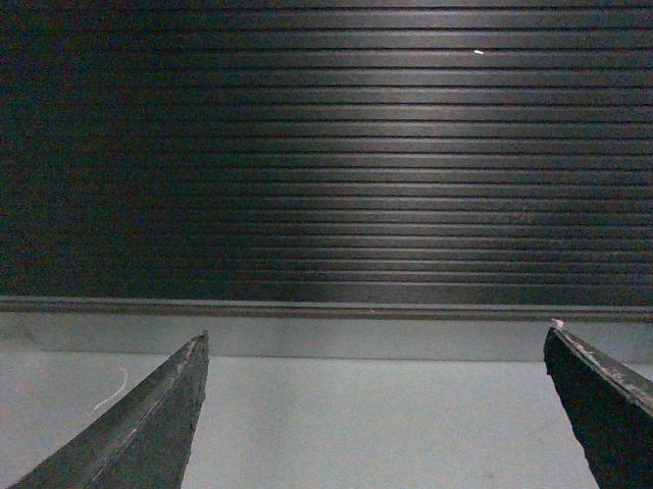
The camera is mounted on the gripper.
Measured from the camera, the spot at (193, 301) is 0.723 metres away.
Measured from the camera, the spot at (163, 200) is 0.617 metres away.
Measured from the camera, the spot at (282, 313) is 0.654 metres away.
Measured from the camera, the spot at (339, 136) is 0.568 metres away.
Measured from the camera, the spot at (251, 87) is 0.538 metres away.
